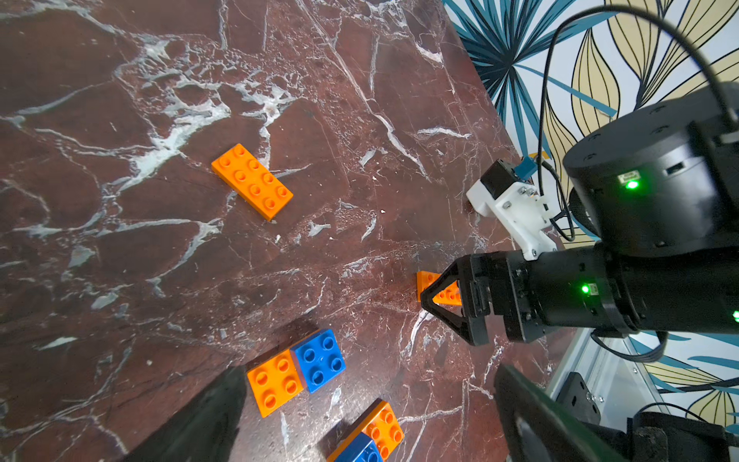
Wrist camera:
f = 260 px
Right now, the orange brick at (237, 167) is 0.202 metres from the gripper tips.
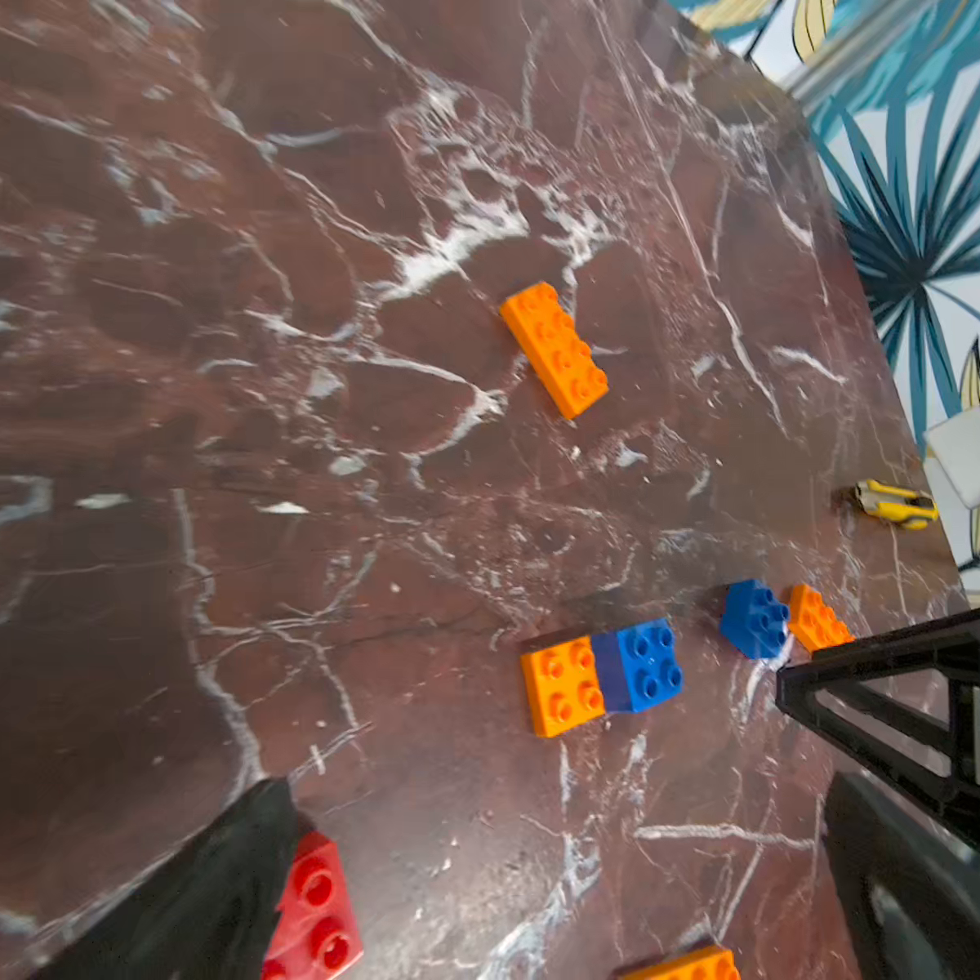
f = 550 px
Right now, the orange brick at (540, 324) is 0.222 metres from the gripper tips.
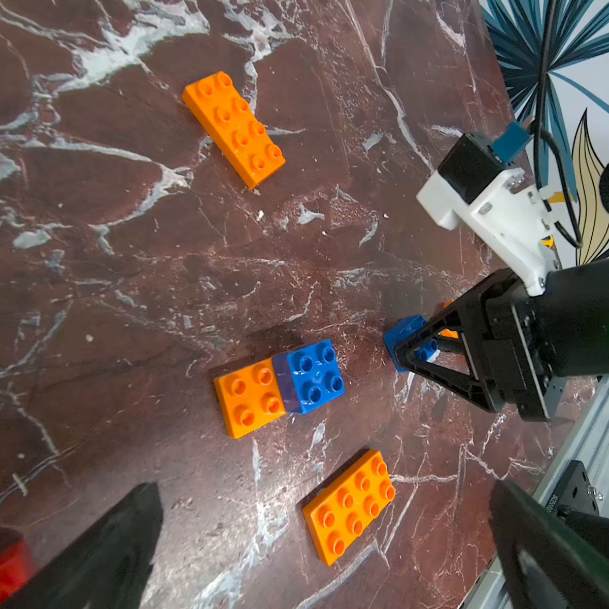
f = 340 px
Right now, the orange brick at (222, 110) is 0.206 metres from the gripper tips.
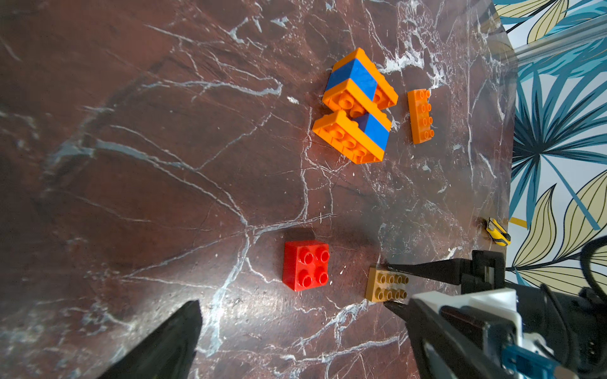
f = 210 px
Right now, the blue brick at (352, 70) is 0.167 metres from the gripper tips.
